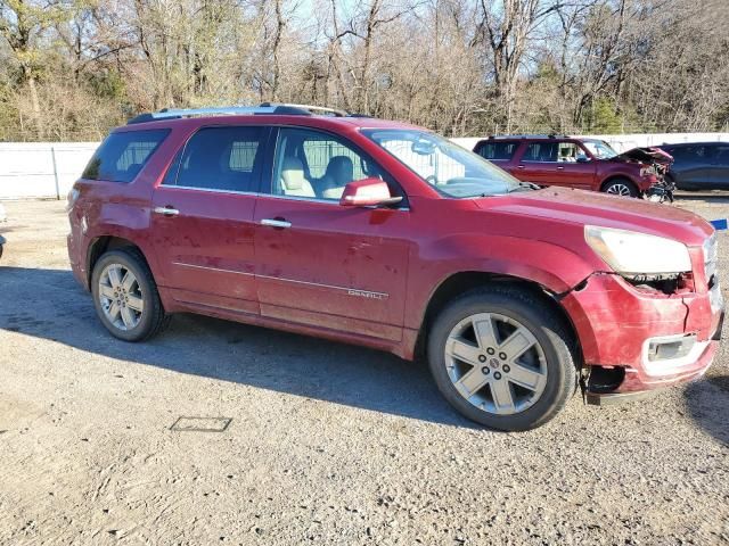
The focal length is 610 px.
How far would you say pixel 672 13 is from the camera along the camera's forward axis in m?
35.8

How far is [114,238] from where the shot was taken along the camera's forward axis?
5.16m

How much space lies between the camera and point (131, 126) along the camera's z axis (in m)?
5.12

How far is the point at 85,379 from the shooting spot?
421cm

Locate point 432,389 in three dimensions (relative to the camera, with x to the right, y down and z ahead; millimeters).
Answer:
(450, 776, 4031)

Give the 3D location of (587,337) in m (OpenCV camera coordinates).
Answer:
(1.15, 0.33, 3.13)

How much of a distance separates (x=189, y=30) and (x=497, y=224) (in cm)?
2499

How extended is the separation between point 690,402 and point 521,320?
55.5 inches

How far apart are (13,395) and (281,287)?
1.88m

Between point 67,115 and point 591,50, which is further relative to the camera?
point 591,50

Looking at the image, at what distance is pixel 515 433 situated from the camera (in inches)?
133

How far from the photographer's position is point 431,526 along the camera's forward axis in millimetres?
2588

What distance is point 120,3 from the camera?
27.9 metres

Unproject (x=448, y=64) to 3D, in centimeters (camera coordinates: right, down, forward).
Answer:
(421, -1051, 3050)

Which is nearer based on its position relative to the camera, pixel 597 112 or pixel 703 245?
pixel 703 245

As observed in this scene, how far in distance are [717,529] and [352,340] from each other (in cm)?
217

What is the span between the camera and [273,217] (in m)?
4.05

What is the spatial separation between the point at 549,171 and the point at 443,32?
21837 millimetres

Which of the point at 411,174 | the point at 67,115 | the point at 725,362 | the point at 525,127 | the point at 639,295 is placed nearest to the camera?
the point at 639,295

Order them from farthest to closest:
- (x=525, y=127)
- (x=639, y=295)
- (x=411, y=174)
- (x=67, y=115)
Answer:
(x=525, y=127)
(x=67, y=115)
(x=411, y=174)
(x=639, y=295)

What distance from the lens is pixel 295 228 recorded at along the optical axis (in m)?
3.96

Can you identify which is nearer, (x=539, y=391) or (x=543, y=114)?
(x=539, y=391)

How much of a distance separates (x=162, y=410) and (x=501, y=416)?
2033mm
